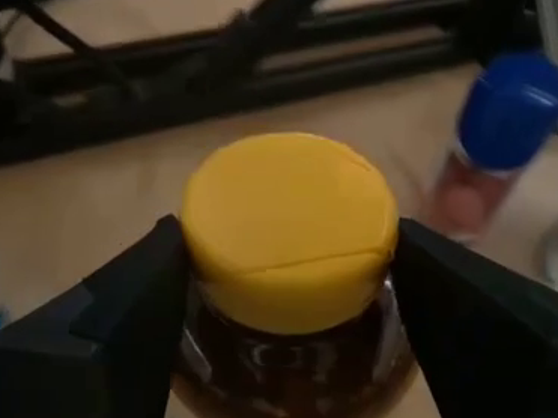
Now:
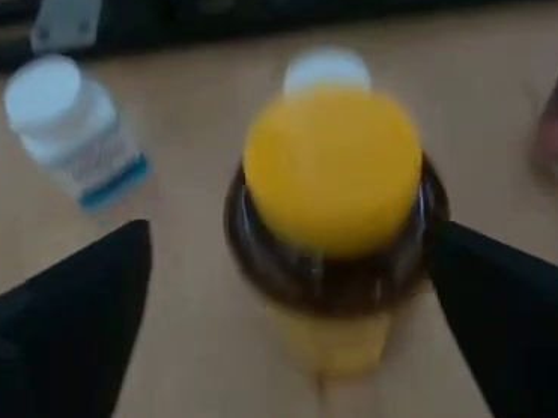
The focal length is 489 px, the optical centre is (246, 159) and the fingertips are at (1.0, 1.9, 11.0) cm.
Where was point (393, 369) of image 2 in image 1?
out of view
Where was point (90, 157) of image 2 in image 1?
out of view
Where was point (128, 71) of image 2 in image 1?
out of view
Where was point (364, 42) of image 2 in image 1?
[243, 131]
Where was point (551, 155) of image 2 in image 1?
[448, 219]
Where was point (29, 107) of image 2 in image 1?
out of view
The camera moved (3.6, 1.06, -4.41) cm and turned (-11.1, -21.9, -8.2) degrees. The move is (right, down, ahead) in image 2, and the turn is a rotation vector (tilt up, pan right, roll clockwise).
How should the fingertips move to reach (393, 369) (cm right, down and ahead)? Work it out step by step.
Same point in image 1: out of view, so can't triangulate
Depth ~ 21.4 cm
Right of the camera = (x - centre x) * depth / focal length = (393 - 246) * 21.4 / 489 = 6.4 cm
Down from the camera = (y - centre y) * depth / focal length = (369 - 159) * 21.4 / 489 = 9.2 cm
Offset = (right, down, depth) - fingertips = (6.4, 9.2, 21.4) - (1.0, 1.9, 11.0) = (5.4, 7.3, 10.4) cm
Between the fingers? no
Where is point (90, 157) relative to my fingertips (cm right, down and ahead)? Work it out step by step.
Same point in image 1: out of view, so can't triangulate
Depth ~ 24.3 cm
Right of the camera = (x - centre x) * depth / focal length = (90 - 246) * 24.3 / 489 = -7.8 cm
Down from the camera = (y - centre y) * depth / focal length = (157 - 159) * 24.3 / 489 = -0.1 cm
Offset = (right, down, depth) - fingertips = (-7.8, -0.1, 24.3) - (1.0, 1.9, 11.0) = (-8.8, -2.0, 13.3) cm
Between the fingers? no
